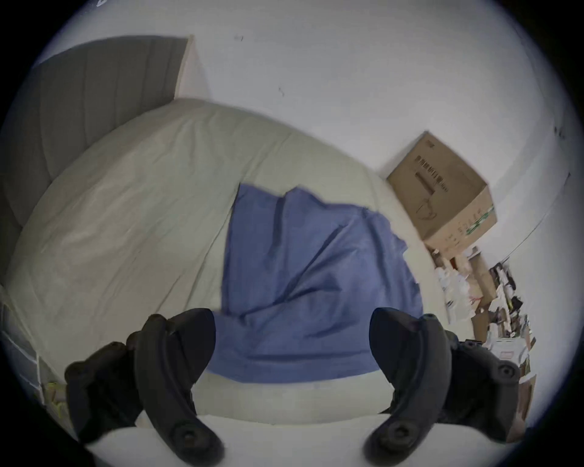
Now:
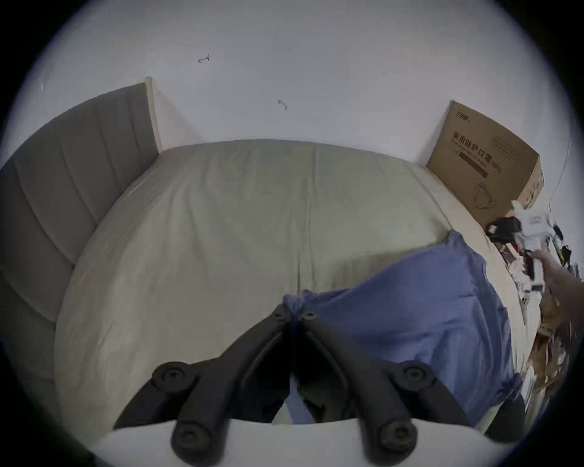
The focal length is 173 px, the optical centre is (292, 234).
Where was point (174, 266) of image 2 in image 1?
[175, 153]
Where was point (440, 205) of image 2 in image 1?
[379, 198]
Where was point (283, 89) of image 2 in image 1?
[287, 81]
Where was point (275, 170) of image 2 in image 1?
[257, 132]
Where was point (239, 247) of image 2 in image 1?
[219, 156]
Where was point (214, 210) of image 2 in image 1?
[209, 137]
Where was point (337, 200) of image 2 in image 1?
[291, 158]
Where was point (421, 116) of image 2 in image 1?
[391, 135]
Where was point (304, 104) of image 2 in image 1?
[297, 97]
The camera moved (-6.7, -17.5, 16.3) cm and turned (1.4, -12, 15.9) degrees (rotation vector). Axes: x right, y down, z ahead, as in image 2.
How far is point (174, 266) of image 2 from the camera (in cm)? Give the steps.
Same point in image 1: (175, 153)
Lens distortion: too large to triangulate
Depth ≈ 24.9 cm
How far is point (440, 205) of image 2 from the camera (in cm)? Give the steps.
Same point in image 1: (379, 198)
Lens distortion: too large to triangulate
Depth ≈ 49.7 cm
